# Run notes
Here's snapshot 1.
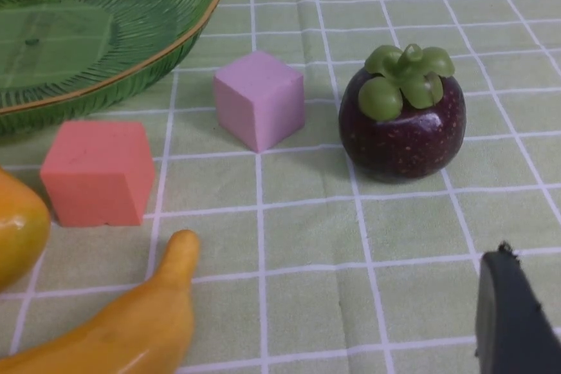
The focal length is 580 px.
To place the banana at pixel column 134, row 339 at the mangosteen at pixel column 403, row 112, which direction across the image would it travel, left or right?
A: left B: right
B
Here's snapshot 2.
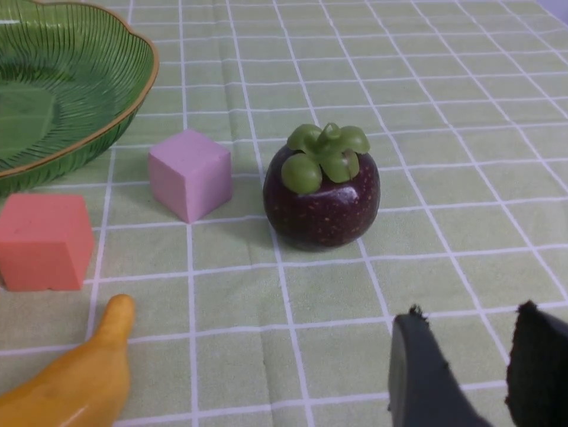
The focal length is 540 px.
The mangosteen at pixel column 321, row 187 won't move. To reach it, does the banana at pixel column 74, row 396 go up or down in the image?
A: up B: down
A
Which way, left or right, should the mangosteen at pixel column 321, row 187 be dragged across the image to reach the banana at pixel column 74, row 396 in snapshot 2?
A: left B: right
A
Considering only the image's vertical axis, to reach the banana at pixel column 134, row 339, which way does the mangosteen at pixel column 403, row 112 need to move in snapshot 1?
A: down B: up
A
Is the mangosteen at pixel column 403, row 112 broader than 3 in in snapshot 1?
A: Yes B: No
B
